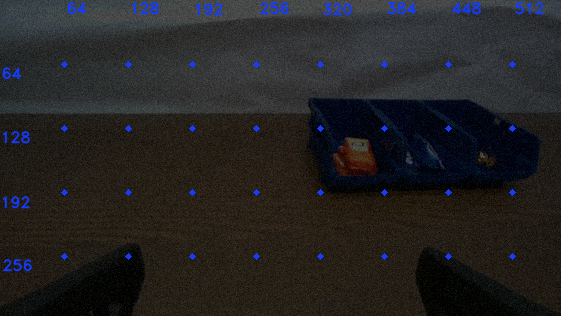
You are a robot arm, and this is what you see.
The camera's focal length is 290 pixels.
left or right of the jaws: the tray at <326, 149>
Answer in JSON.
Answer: {"estimate": "right"}
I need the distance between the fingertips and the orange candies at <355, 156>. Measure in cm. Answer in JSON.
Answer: {"estimate_cm": 32.3}
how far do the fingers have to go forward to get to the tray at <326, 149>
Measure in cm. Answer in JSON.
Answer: {"estimate_cm": 29.5}
